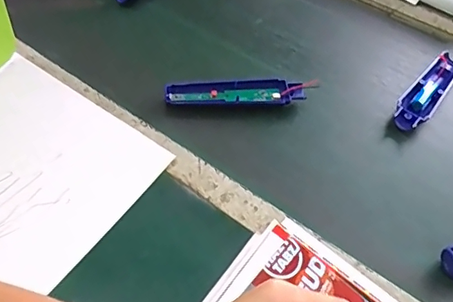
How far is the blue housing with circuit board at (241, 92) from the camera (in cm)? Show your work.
Opposite edges: (165, 89), (317, 86)
Actual size ≈ 18.7 cm
Apparent size = sqrt((317 - 165)^2 + (89 - 86)^2) = 152 px
Focal length ≈ 460 px
Distance = focal length * actual size / apparent size = 460 * 18.7 / 152 = 56.6 cm
